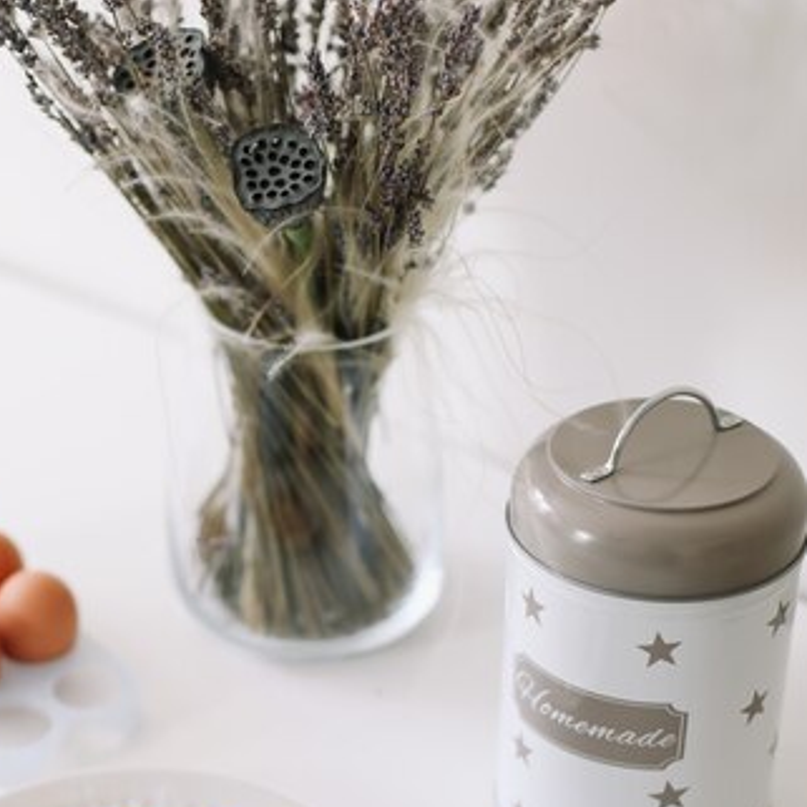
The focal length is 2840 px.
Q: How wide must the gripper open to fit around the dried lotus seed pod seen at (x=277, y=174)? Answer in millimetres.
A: about 40 mm
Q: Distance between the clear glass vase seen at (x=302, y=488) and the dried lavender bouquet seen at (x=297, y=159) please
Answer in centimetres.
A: about 19 cm
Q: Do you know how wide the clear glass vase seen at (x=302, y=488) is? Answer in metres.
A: about 0.13 m
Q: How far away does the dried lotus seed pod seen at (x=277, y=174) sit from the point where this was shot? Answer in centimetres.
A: about 120 cm
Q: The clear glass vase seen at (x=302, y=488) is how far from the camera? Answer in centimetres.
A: about 133 cm
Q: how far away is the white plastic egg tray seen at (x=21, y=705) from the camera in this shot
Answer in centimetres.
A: about 133 cm
